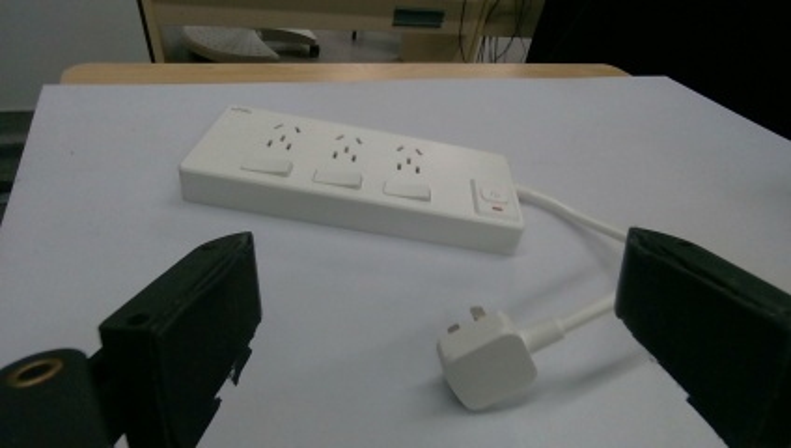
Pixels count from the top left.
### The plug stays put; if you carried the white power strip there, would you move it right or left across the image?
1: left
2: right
2

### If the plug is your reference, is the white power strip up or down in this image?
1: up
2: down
1

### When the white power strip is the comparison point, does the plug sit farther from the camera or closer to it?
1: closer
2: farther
1

